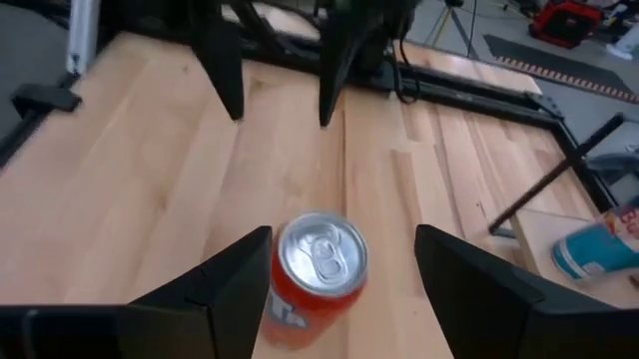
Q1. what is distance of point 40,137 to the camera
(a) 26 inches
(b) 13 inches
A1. (b)

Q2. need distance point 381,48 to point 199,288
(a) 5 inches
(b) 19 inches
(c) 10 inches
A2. (b)

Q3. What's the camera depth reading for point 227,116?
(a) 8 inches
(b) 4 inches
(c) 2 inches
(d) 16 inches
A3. (d)

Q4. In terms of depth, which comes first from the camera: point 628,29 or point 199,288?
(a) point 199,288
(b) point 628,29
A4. (a)

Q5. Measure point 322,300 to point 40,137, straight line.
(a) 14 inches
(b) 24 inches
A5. (a)

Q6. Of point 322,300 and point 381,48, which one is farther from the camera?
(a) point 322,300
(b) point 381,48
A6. (b)

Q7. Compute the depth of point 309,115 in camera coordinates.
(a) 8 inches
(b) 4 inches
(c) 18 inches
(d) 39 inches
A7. (c)

